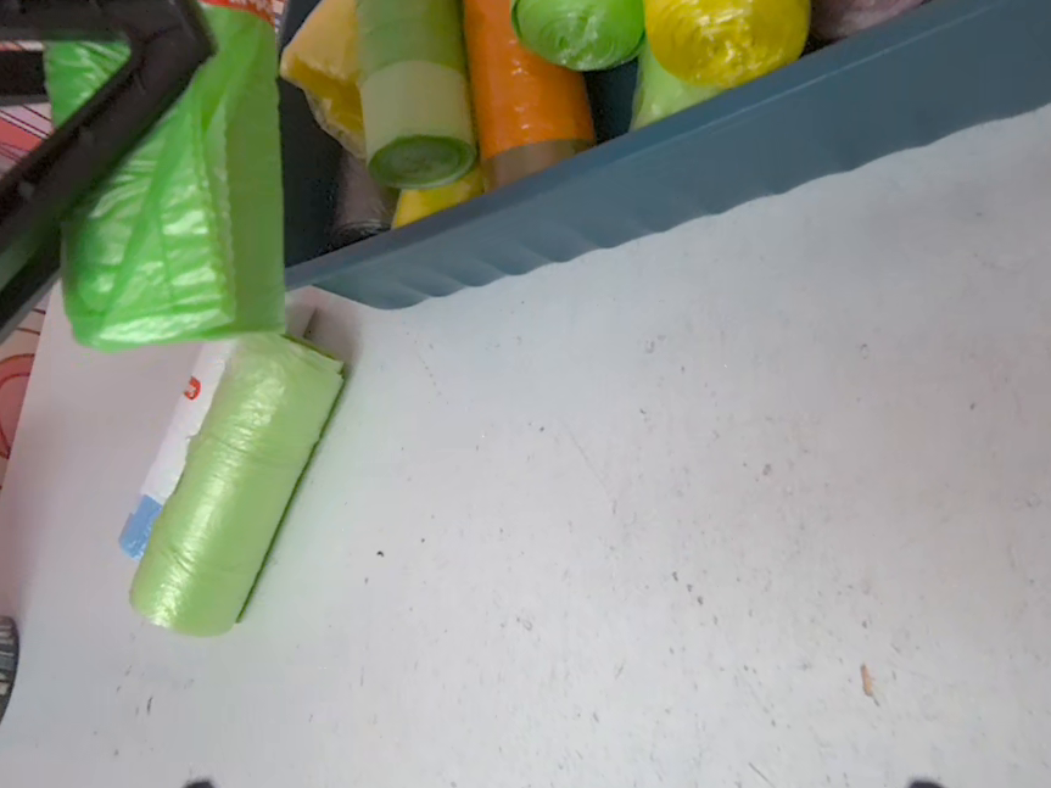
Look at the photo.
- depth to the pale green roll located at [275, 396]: 375 mm
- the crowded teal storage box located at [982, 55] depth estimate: 194 mm
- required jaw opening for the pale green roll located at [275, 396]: 49 mm
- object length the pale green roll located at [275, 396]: 136 mm
